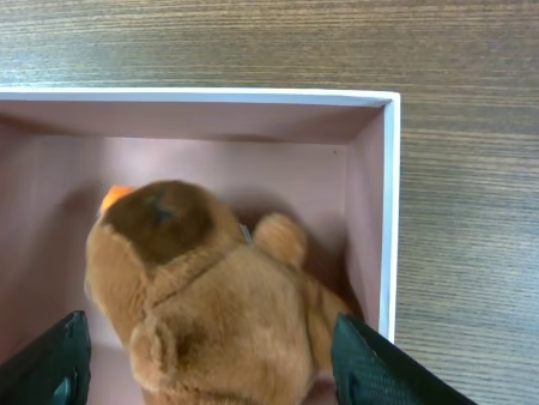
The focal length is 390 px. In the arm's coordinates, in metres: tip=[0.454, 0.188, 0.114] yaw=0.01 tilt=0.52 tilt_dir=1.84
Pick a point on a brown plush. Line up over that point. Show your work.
Brown plush: pixel (213, 304)
Going straight down, the gripper lands at: (228, 302)
Gap right in the image ≈ -0.004 m
Gap up in the image ≈ -0.001 m
Image right, in the arm's axes = (cos(yaw), sin(yaw)) = (cos(0.01), sin(0.01)) = (1.000, 0.010)
Image up, in the arm's axes = (-sin(yaw), cos(yaw)) = (-0.010, 1.000)
Move = gap right · image right + gap up · image up = -0.004 · (1.000, 0.010) + (-0.001) · (-0.010, 1.000) = (-0.004, -0.001) m
Goal = tip + move = (0.454, 0.188) + (-0.004, -0.001) = (0.450, 0.187) m
Length of the move = √((-0.004)² + (-0.001)²) = 0.004 m
Lined up before the move (within 0.02 m)? 0.004 < 0.02, so yes
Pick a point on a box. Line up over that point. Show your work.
Box: pixel (11, 157)
Going straight down, the gripper lands at: (228, 302)
Gap right in the image ≈ -0.131 m
Gap up in the image ≈ 0.060 m
Image right, in the arm's axes = (cos(yaw), sin(yaw)) = (cos(0.01), sin(0.01)) = (1.000, 0.010)
Image up, in the arm's axes = (-sin(yaw), cos(yaw)) = (-0.010, 1.000)
Move = gap right · image right + gap up · image up = -0.131 · (1.000, 0.010) + 0.060 · (-0.010, 1.000) = (-0.132, 0.059) m
Goal = tip + move = (0.454, 0.188) + (-0.132, 0.059) = (0.322, 0.247) m
Length of the move = √((-0.132)² + 0.059²) = 0.145 m
Lined up before the move (within 0.02 m)? 0.145 ≥ 0.02, so no
